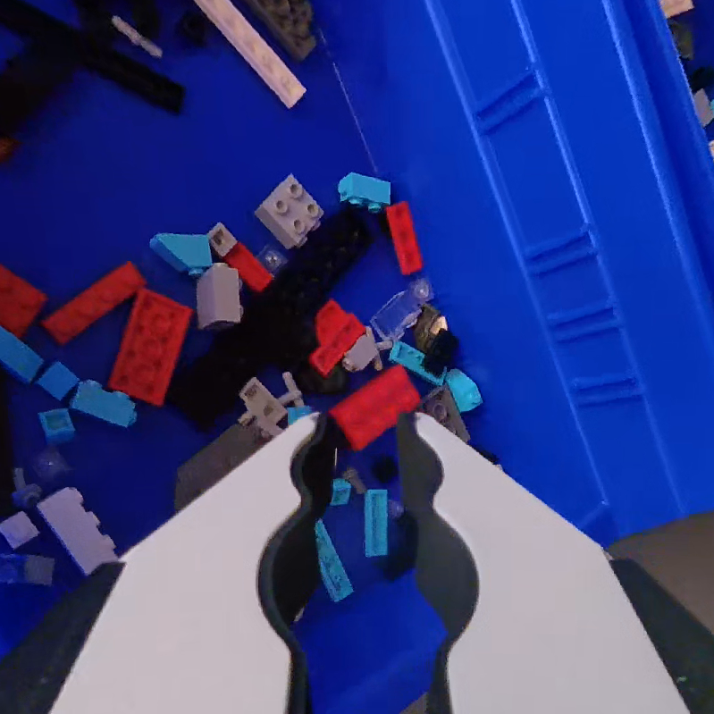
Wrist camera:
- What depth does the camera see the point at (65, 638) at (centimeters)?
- The camera is 8 cm from the point at (65, 638).
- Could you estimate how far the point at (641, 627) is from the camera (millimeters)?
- 79 mm from the camera.
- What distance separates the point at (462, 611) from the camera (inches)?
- That's 4 in.
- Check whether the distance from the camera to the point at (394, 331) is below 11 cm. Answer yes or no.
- no
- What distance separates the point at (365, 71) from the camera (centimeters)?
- Its depth is about 27 cm.
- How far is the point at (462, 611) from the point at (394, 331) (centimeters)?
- That's roughly 18 cm.
